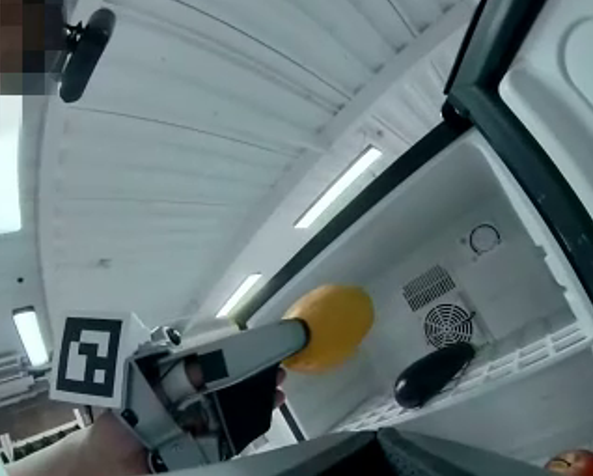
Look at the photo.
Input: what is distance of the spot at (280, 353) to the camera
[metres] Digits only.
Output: 0.190
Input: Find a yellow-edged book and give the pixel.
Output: can't see any yellow-edged book
